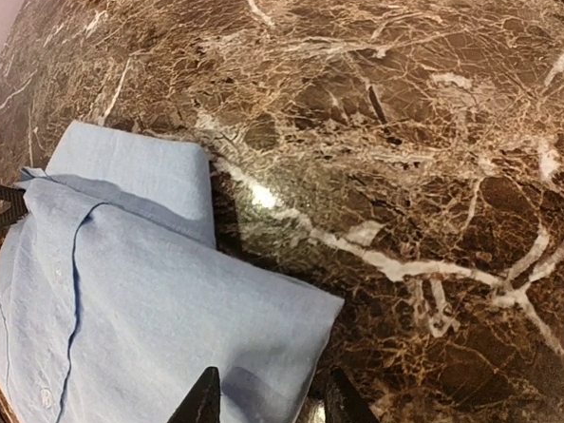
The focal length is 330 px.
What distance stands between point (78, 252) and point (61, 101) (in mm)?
163

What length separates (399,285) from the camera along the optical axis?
107 millimetres

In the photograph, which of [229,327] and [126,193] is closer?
[229,327]

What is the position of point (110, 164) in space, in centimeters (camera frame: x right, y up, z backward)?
(-9.2, 2.5, -15.7)

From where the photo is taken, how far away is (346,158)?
0.12 m

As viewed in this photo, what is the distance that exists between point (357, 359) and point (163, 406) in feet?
0.27

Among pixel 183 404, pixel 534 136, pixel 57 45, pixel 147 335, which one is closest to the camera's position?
pixel 183 404

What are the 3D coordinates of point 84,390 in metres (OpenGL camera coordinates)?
(-0.102, -0.093, -0.129)

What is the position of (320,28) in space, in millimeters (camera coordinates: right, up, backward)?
(18, 82, -130)

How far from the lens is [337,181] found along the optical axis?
12.0 centimetres

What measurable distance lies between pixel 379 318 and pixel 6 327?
0.24 m

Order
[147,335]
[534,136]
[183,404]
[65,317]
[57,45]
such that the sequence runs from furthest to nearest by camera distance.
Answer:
[57,45] → [65,317] → [147,335] → [534,136] → [183,404]

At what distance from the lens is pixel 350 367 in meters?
0.11

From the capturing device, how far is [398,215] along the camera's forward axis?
0.360 ft

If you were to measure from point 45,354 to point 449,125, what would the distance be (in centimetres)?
23.8

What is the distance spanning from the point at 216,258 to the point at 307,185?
0.04m

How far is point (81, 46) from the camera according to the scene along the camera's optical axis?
8.70 inches

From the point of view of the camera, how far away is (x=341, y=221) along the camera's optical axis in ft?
0.39

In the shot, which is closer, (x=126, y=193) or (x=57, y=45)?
(x=126, y=193)

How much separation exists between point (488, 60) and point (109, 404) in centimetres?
22.3

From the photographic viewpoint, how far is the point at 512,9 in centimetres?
9.5

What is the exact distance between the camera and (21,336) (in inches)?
6.18
